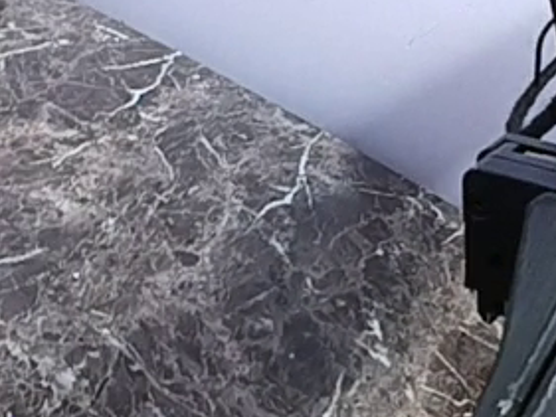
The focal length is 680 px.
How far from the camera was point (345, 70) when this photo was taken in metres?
0.732

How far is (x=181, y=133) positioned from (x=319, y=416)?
286mm

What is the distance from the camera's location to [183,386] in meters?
0.348

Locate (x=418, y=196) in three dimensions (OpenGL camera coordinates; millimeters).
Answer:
(135, 12, -647)

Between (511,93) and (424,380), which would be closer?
(424,380)

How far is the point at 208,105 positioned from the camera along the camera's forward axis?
24.64 inches

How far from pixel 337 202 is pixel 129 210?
19.2 cm

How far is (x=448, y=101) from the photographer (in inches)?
27.74

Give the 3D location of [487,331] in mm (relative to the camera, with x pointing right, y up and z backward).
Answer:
(163, -94, -504)

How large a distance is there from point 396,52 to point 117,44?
0.288 meters

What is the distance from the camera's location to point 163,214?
1.526 feet

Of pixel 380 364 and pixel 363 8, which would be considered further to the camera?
pixel 363 8

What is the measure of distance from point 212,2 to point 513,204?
64.9cm

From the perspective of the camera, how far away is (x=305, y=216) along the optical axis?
1.754 feet

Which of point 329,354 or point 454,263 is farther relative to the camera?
point 454,263

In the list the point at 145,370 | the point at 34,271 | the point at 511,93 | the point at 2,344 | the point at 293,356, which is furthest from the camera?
the point at 511,93

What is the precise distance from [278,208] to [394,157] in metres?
0.263

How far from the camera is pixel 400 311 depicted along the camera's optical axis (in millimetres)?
480

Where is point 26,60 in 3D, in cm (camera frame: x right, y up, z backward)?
(-22.3, 13.4, -56.9)

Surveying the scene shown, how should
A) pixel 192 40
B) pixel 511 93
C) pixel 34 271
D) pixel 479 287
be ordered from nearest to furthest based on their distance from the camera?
1. pixel 479 287
2. pixel 34 271
3. pixel 511 93
4. pixel 192 40

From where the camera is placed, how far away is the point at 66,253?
0.397 metres

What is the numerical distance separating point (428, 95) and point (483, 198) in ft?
1.837

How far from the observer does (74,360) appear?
1.096ft
